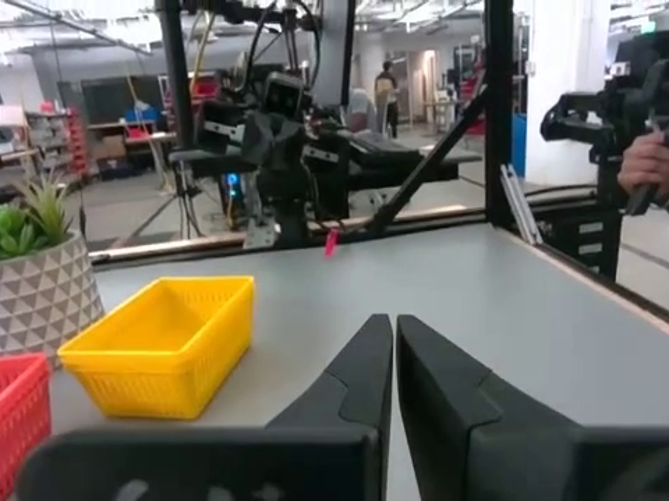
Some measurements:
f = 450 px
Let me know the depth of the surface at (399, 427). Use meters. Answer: 0.307 m
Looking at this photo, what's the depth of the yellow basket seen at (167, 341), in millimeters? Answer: 525 mm
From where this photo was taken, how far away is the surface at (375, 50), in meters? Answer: 3.742 m
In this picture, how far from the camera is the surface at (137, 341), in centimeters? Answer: 48.7 cm
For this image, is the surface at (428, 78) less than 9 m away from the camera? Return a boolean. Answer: True
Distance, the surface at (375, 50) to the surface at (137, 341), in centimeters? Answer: 374.1 cm
